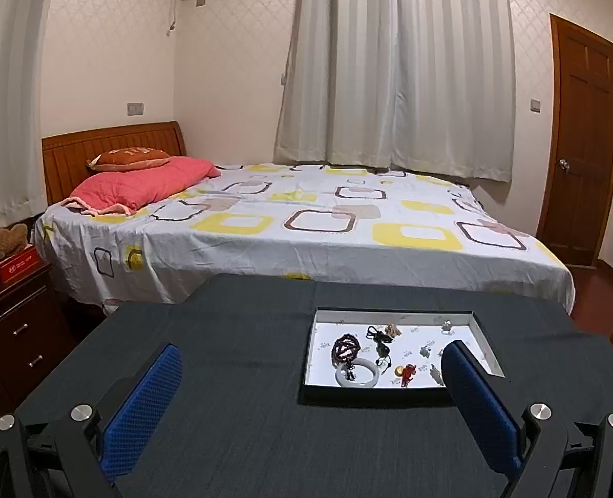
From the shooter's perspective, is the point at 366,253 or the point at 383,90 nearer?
the point at 366,253

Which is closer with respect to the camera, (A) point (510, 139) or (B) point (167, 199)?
(B) point (167, 199)

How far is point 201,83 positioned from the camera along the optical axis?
2096 millimetres

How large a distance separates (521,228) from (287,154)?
1858 millimetres

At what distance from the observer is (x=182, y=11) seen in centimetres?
187.0

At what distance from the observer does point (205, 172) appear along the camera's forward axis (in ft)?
5.677

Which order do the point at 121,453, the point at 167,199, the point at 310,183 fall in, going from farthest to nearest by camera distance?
the point at 310,183, the point at 167,199, the point at 121,453

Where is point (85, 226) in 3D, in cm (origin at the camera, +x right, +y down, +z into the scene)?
(-83.2, -8.9, 97.8)

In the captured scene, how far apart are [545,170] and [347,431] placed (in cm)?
242.5

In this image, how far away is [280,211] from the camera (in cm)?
113.0

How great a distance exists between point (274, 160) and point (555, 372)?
212.5cm

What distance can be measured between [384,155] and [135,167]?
1.500 metres

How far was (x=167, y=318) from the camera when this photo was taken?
605 mm

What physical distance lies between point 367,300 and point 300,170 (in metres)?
1.383

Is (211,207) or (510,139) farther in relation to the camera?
(510,139)

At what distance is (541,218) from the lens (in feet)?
6.430

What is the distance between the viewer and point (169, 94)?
210.4 cm

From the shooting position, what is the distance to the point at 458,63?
64.72 inches

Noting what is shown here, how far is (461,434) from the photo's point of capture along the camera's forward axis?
1.140 feet

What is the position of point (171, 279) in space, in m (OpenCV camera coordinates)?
(-0.424, 0.093, 0.924)

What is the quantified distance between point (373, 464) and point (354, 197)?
113.3 centimetres

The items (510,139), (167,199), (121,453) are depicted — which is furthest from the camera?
(510,139)

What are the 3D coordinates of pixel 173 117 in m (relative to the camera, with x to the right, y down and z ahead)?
(-1.062, -1.054, 2.217)
